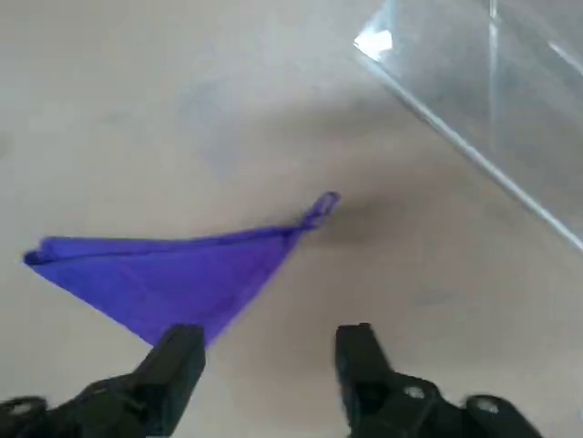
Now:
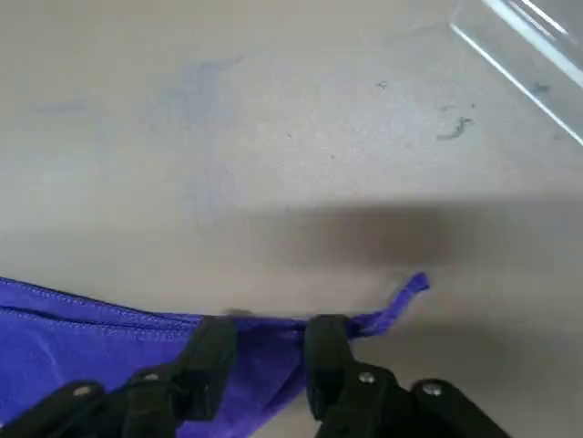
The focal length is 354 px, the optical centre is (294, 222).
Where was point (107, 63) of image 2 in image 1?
[136, 85]
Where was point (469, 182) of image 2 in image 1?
[366, 138]
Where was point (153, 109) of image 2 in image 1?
[175, 113]
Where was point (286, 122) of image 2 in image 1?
[261, 114]
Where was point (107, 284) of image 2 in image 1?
[167, 223]
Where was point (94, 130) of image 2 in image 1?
[137, 130]
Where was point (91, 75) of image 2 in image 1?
[127, 94]
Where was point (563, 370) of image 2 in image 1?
[419, 225]
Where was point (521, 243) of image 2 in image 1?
[394, 166]
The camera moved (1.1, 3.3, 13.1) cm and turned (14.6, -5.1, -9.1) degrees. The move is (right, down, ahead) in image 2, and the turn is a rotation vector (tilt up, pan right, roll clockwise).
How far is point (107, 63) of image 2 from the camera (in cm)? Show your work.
In image 1: (136, 85)
Lens distortion: small
Without the rotation = (136, 85) rotated by (-14.6, 5.1, 9.1) degrees = (196, 165)
Parallax in y = 165 - 63 = 102 px
Pixels from centre = 165 - 222 = -57 px
Depth = (focal length * move down - pixels from centre * move ahead) / parallax = (354 * 3.3 - (-57) * 13.1) / 102 = (1168.2 - (-746.7)) / 102 = 1914.9 / 102 = 18.8 cm
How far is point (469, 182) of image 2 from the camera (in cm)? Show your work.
In image 1: (366, 138)
Lens distortion: small
Without the rotation = (366, 138) rotated by (-14.6, 5.1, 9.1) degrees = (403, 243)
Parallax in x = 403 - 469 = -66 px
Pixels from centre = 403 - 294 = 109 px
Depth = (focal length * move right - pixels from centre * move ahead) / parallax = (354 * 1.1 - 109 * 13.1) / (-66) = (389.4 - 1427.9) / (-66) = -1038.5 / (-66) = 15.7 cm
